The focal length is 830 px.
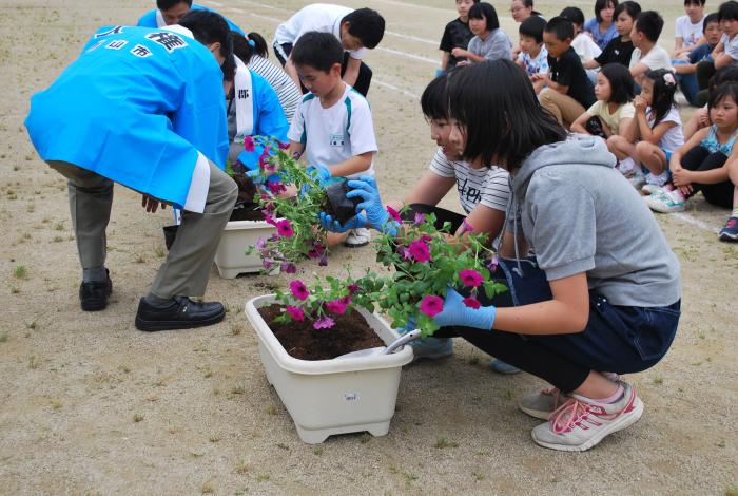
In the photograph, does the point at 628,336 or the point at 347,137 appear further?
the point at 347,137

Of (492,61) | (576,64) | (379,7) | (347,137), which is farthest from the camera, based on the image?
(379,7)

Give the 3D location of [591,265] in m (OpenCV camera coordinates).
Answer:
(0.63, 0.05, 2.36)

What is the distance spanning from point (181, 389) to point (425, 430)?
0.90m

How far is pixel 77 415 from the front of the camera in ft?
9.25

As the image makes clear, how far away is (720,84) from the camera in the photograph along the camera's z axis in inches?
207

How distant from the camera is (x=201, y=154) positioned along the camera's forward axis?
10.8ft

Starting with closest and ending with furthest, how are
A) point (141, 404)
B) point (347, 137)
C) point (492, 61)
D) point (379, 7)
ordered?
1. point (492, 61)
2. point (141, 404)
3. point (347, 137)
4. point (379, 7)

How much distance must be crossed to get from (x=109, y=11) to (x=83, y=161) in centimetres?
1471

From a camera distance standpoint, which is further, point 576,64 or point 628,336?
point 576,64

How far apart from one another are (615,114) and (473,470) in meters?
4.31

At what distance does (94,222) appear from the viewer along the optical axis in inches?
142

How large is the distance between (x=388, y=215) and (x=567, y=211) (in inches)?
29.2

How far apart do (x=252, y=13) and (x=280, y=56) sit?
11031 millimetres

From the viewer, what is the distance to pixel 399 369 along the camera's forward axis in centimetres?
264

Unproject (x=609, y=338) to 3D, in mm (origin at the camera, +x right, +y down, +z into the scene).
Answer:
(740, 277, 2547)

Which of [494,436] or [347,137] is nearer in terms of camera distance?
[494,436]

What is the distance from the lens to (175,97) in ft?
10.7

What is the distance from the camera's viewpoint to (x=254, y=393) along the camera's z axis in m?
3.01

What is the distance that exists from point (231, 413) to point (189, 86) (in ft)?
4.26

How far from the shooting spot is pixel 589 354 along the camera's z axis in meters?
2.56

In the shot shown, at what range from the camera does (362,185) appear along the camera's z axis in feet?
9.29

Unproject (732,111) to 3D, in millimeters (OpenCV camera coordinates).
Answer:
(2229, -838, 5090)
